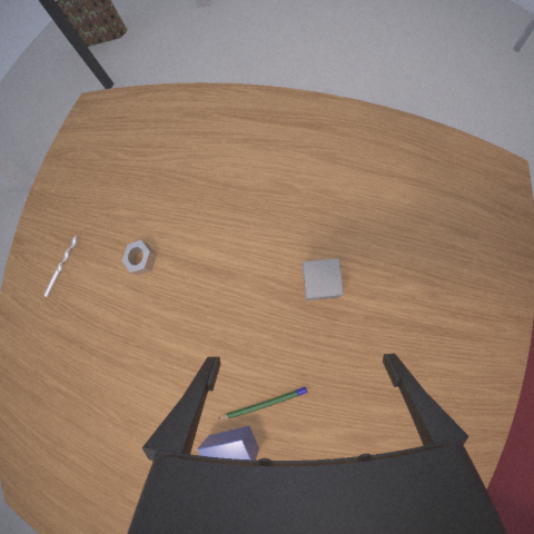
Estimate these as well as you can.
fingertips to the block at (230, 444) along approach axis - 5.2 cm
distance from camera to the block at (323, 279) - 29.2 cm
fingertip-nearest of the spot at (94, 227), the nut - The nut
tool tip to the pencil - 18.2 cm
the block at (323, 279) offset left or right of the gripper - Right by 3.0 cm
